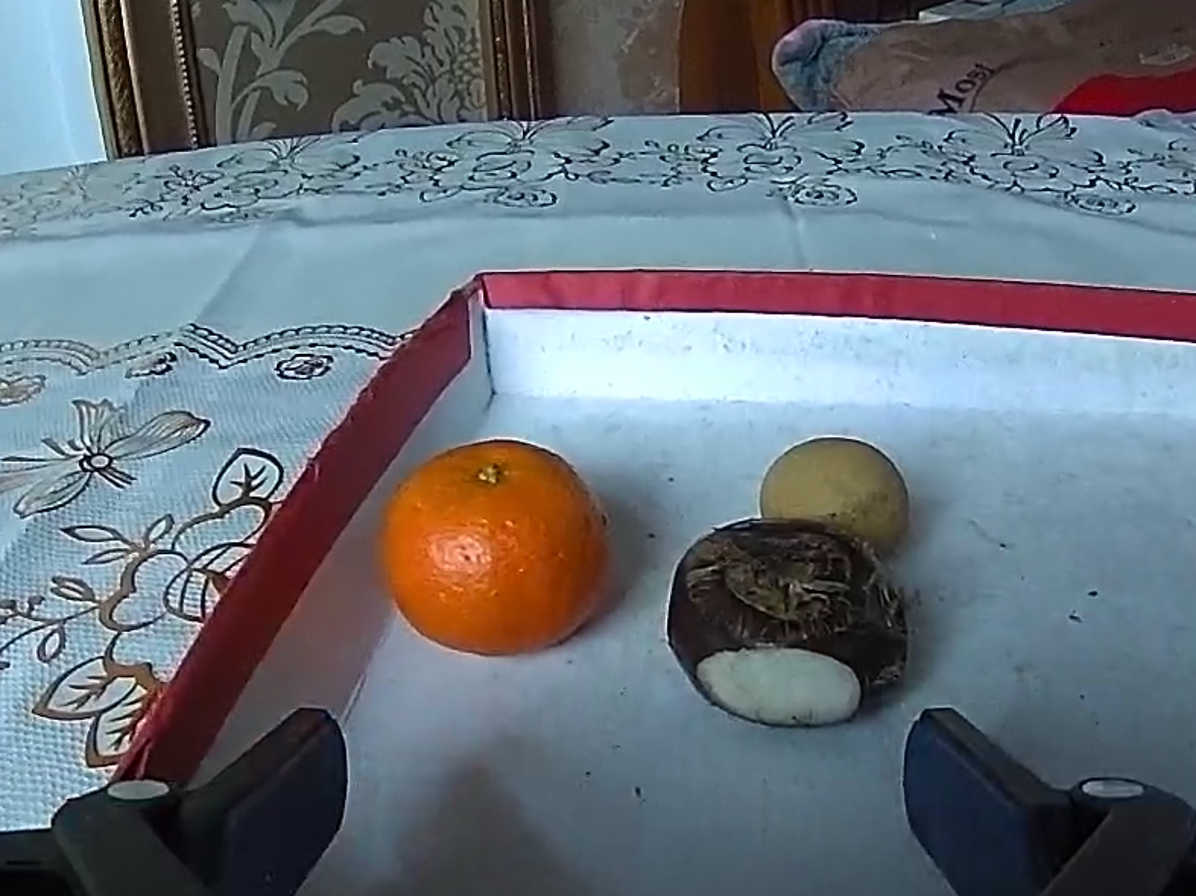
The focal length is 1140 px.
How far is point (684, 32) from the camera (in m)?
1.18
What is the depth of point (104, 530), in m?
0.26
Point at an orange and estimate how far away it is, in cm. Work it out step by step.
Pixel: (493, 544)
Edges: (382, 572), (606, 527)
Size in the image = sqrt((606 - 382)**2 + (572 - 527)**2) = 228 px
True size ~ 4.2 cm
Depth = focal length * true size / size in the image = 1140 * 4.2 / 228 = 21.0 cm
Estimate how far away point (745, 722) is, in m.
0.20
